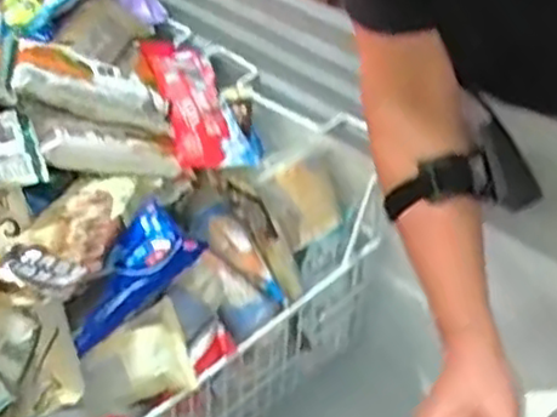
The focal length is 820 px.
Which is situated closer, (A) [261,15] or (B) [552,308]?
(B) [552,308]

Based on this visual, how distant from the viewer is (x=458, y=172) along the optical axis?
2.062ft

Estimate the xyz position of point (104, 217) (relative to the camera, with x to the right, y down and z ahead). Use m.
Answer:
(-0.144, 0.008, 0.667)

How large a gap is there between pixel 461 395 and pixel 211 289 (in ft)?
0.80

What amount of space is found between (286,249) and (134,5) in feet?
1.14

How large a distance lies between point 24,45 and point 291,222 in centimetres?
29.7

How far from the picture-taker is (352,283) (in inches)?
32.13

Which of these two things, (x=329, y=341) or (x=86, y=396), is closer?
(x=86, y=396)

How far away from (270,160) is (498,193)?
0.22 meters

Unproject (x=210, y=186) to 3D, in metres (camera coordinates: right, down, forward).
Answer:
(-0.065, -0.021, 0.775)

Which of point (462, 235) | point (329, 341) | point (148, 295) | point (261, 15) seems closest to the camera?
point (462, 235)

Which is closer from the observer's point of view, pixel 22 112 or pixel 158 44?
pixel 22 112

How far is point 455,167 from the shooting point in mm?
627

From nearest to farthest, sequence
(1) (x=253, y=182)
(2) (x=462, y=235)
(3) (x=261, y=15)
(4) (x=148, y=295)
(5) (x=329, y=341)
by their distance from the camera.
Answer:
(2) (x=462, y=235) < (4) (x=148, y=295) < (1) (x=253, y=182) < (5) (x=329, y=341) < (3) (x=261, y=15)

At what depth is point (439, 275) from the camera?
619 millimetres

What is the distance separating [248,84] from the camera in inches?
32.10

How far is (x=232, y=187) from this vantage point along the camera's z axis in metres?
0.76

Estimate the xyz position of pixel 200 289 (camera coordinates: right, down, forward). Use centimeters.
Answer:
(-6.8, 7.1, 70.9)

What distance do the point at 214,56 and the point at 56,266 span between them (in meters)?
0.32

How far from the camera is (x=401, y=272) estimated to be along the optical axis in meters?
0.85

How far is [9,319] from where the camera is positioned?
0.59 metres

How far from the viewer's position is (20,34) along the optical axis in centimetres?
75.0

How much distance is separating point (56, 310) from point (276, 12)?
2.330 feet
